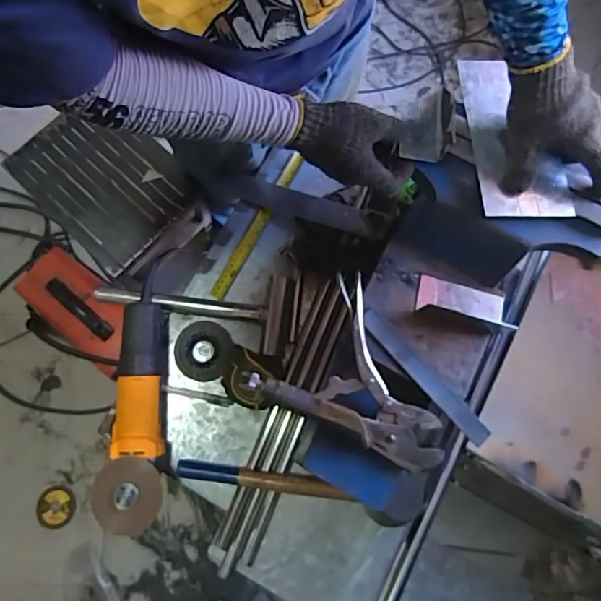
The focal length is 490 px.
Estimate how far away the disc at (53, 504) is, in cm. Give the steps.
Endpoints: (55, 484), (55, 530)
Real span: about 10.5 cm
Span in pixels = 530 - 484 = 46 px
Distance from the camera = focal length * real span / span in pixels = 490 * 10.5 / 46 = 111.8 cm
